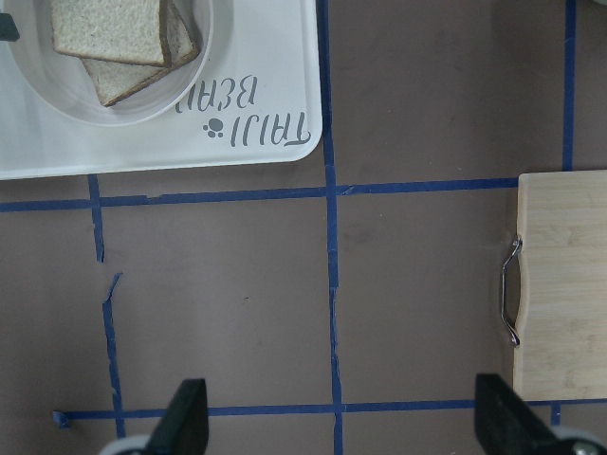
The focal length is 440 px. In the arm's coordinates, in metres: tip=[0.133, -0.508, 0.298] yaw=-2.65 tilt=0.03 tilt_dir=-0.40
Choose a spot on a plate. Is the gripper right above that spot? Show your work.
Plate: pixel (58, 76)
Spot straight below the gripper: (325, 261)
Gap right in the picture ≈ -0.263 m
Gap up in the picture ≈ 0.195 m
Picture right, in the arm's axes = (cos(yaw), sin(yaw)) = (cos(-2.65), sin(-2.65)) = (-0.882, -0.472)
Picture up, in the arm's axes = (-sin(yaw), cos(yaw)) = (0.472, -0.882)
Move = gap right × picture right + gap up × picture up = -0.263 × (-0.882, -0.472) + 0.195 × (0.472, -0.882) = (0.324, -0.048) m
Target = tip + move = (0.133, -0.508) + (0.324, -0.048) = (0.457, -0.556) m
Distance to move = √(0.324² + (-0.048)²) = 0.328 m
Lined up (within 0.02 m)? 0.328 ≥ 0.02, so no
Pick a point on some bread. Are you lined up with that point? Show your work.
Bread: pixel (112, 30)
Spot straight below the gripper: (325, 261)
Gap right in the picture ≈ -0.188 m
Gap up in the picture ≈ 0.222 m
Picture right, in the arm's axes = (cos(yaw), sin(yaw)) = (cos(-2.65), sin(-2.65)) = (-0.882, -0.472)
Picture up, in the arm's axes = (-sin(yaw), cos(yaw)) = (0.472, -0.882)
Move = gap right × picture right + gap up × picture up = -0.188 × (-0.882, -0.472) + 0.222 × (0.472, -0.882) = (0.271, -0.107) m
Target = tip + move = (0.133, -0.508) + (0.271, -0.107) = (0.404, -0.615) m
Distance to move = √(0.271² + (-0.107)²) = 0.291 m
Lined up (within 0.02 m)? 0.291 ≥ 0.02, so no
